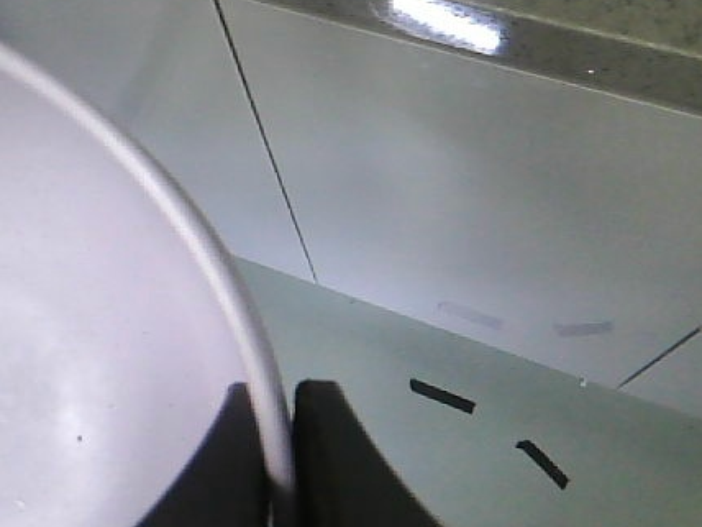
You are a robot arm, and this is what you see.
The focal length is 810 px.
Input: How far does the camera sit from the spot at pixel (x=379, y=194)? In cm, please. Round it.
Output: The spot at pixel (x=379, y=194) sits about 74 centimeters away.
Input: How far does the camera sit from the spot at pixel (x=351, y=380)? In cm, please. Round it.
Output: The spot at pixel (x=351, y=380) sits about 118 centimeters away.
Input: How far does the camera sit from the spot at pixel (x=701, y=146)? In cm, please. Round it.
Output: The spot at pixel (x=701, y=146) sits about 46 centimeters away.
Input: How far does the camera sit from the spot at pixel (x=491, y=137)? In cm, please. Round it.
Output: The spot at pixel (x=491, y=137) sits about 55 centimeters away.
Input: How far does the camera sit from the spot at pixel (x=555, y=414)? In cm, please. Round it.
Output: The spot at pixel (x=555, y=414) sits about 113 centimeters away.
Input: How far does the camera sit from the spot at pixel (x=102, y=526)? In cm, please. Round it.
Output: The spot at pixel (x=102, y=526) sits about 15 centimeters away.
